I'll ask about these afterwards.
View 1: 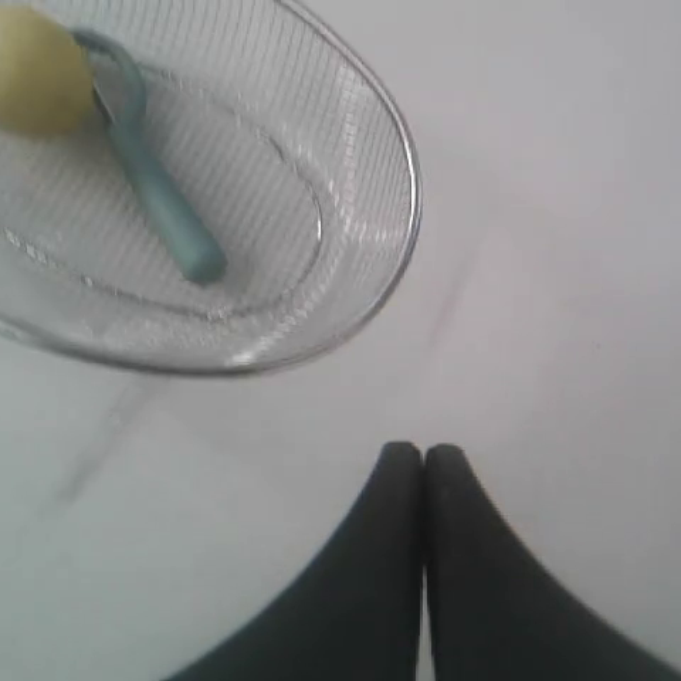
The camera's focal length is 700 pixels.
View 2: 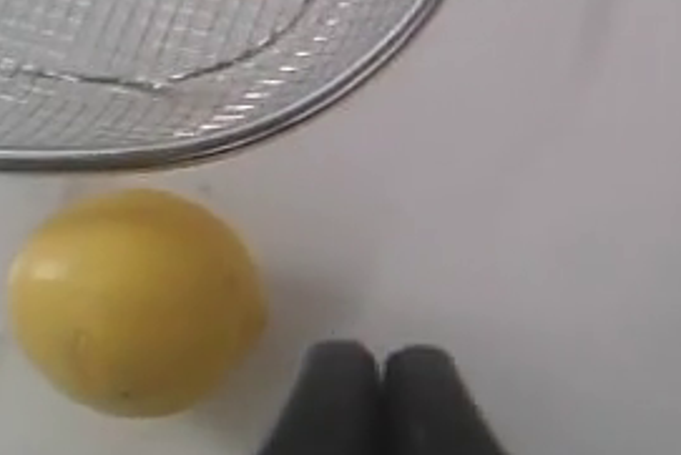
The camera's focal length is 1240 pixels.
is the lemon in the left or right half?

Left.

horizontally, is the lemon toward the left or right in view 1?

Left.

